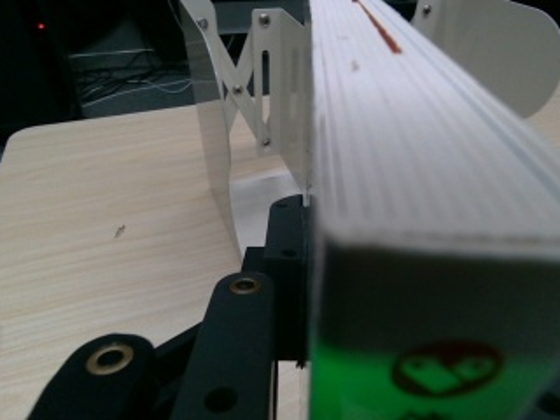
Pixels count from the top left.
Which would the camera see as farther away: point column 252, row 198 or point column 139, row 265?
point column 252, row 198
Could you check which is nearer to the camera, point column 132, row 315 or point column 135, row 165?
point column 132, row 315
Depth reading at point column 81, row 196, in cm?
roughly 35.9 cm
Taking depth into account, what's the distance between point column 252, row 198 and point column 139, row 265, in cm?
roughly 11.7 cm
